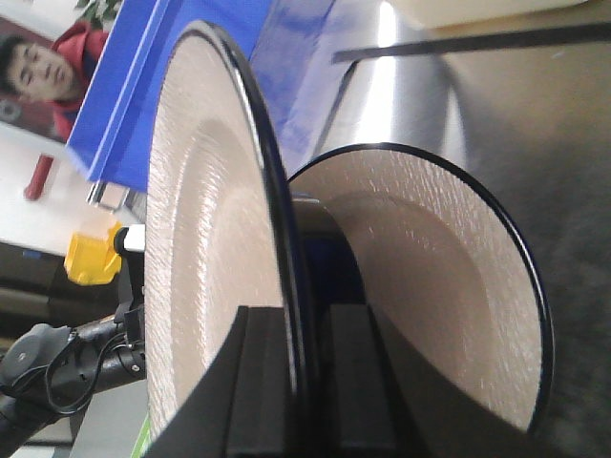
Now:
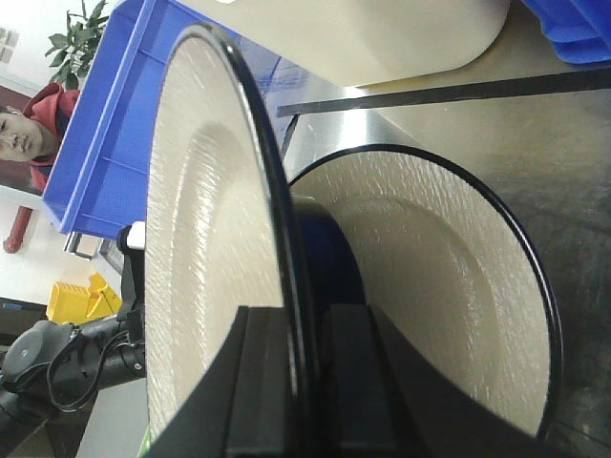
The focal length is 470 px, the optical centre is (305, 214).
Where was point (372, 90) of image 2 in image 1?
[456, 31]
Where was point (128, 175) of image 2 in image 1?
hidden
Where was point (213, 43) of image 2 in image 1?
moved
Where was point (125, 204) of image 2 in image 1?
hidden
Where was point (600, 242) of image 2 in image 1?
out of view
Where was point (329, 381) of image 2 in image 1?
on the gripper
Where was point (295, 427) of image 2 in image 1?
on the gripper
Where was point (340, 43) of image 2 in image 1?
out of view
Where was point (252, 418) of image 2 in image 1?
on the gripper
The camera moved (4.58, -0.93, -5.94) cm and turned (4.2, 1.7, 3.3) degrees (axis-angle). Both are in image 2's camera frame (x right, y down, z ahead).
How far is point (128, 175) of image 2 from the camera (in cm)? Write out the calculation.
Same point in image 1: hidden, so can't triangulate
Depth ≈ 77.2 cm
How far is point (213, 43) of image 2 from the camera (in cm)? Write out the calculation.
Same point in image 1: it moved, so can't triangulate
Depth ≈ 12.9 cm
